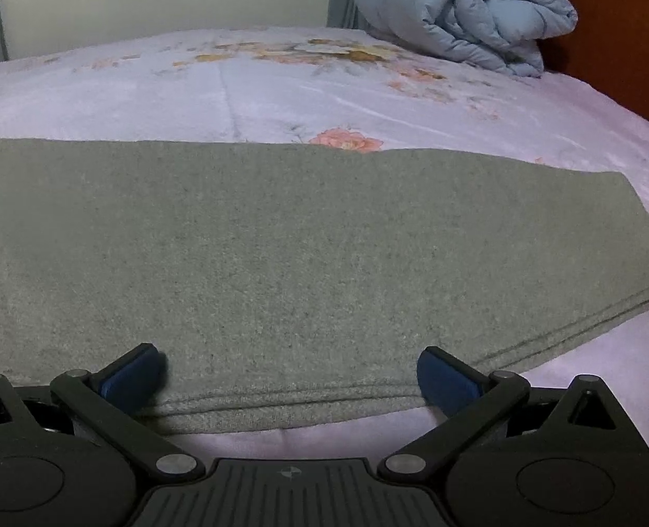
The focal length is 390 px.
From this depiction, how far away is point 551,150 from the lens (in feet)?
1.28

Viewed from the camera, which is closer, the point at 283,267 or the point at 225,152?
the point at 283,267

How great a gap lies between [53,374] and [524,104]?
0.70 metres

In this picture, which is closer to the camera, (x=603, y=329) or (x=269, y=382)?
(x=269, y=382)

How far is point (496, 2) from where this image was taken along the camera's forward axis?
75.4 cm

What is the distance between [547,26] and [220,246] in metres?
1.04

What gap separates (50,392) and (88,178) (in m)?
0.20

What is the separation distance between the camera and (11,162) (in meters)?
0.23

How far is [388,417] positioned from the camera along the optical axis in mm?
127

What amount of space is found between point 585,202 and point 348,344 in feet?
0.84

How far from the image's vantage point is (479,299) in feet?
0.58

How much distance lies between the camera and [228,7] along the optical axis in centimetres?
140.4

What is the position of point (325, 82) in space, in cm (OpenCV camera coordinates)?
(0.5, -23.9, 47.8)

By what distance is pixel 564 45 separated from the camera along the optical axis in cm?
85.7

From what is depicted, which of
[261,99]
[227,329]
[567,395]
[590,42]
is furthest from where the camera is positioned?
[590,42]

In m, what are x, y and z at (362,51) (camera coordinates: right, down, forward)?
(0.090, -0.458, 0.757)

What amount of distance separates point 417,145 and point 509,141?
144 millimetres

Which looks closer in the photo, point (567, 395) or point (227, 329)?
point (567, 395)

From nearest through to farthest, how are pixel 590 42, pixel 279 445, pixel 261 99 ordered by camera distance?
pixel 279 445 < pixel 261 99 < pixel 590 42

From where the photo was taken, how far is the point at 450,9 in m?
0.74

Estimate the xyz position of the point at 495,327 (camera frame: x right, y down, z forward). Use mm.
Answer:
(78, 29, 163)

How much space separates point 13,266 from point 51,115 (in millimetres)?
313

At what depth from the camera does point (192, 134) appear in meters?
0.30
